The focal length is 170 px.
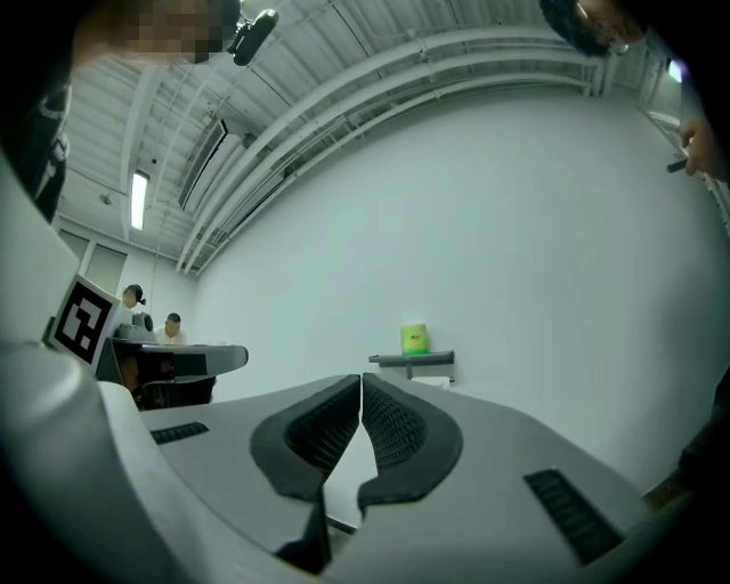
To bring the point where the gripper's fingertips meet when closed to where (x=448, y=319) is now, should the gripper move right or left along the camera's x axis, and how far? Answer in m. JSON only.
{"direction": "right", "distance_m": 0.316}

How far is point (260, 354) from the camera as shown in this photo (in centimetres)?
109.0

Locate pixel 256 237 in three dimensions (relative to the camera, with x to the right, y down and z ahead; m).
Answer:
(-1.108, -0.542, 1.572)

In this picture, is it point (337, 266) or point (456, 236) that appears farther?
point (337, 266)

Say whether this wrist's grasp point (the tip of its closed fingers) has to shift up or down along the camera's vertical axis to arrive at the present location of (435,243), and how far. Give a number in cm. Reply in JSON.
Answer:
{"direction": "up", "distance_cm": 24.8}

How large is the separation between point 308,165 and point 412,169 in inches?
35.52

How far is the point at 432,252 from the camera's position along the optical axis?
67.1cm

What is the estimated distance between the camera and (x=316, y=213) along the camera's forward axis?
113.5 cm

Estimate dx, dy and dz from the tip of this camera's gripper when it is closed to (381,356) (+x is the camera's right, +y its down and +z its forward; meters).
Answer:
(0.070, 0.180, 0.472)

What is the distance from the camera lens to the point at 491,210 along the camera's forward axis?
22.79 inches

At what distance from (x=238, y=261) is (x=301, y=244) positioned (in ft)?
3.650

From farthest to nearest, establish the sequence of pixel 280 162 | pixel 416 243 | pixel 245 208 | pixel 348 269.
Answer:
pixel 245 208 > pixel 280 162 > pixel 348 269 > pixel 416 243

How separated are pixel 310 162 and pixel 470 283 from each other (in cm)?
145.2

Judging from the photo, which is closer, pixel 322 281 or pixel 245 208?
pixel 322 281

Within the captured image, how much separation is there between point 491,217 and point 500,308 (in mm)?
371

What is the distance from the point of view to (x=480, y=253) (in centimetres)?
57.2

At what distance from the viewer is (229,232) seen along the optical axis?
1.956 m

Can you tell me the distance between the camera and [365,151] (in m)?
1.070

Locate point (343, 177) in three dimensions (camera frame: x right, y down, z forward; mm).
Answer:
(-139, -807, 1099)

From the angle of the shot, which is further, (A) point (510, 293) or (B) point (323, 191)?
(B) point (323, 191)

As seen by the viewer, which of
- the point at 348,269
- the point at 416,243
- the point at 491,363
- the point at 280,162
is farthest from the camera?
the point at 280,162

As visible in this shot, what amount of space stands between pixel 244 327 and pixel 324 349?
94.6 cm

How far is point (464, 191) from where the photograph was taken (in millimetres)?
654

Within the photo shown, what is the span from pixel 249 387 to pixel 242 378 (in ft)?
0.457

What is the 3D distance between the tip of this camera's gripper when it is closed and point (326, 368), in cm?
77.6

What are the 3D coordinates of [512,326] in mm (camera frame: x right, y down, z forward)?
(501, 123, 465)

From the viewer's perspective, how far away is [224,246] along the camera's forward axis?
86.09 inches
